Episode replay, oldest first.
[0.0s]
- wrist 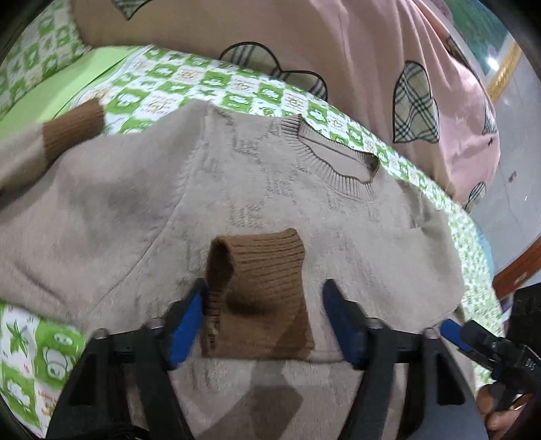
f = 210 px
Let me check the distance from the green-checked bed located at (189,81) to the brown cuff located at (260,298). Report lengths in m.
about 0.293 metres

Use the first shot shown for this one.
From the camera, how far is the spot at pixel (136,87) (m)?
about 0.186 metres

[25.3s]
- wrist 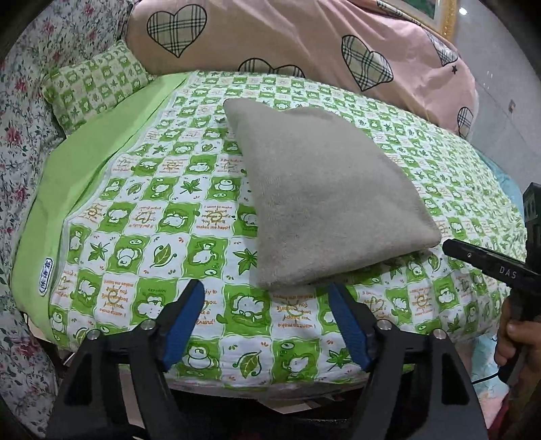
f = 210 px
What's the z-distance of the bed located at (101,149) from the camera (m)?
about 0.286 metres

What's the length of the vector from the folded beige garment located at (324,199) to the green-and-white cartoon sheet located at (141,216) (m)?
about 0.205 metres

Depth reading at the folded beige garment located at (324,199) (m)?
about 0.196 metres

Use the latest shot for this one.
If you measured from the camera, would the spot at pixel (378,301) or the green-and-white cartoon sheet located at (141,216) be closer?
the spot at pixel (378,301)

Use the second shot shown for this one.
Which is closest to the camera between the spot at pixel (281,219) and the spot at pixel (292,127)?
the spot at pixel (281,219)

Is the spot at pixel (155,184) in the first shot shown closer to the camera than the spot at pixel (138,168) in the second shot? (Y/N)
Y

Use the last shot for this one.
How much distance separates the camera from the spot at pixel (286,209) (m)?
about 0.185 metres

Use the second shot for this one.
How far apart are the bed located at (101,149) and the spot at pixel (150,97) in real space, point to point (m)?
about 0.258 metres

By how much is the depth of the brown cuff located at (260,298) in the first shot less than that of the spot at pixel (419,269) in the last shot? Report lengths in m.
0.103 metres

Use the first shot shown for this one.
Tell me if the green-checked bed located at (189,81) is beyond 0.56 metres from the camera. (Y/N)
N

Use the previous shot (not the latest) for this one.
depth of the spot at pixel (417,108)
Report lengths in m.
about 0.322 metres

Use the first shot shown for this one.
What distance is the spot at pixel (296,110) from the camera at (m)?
about 0.291 metres

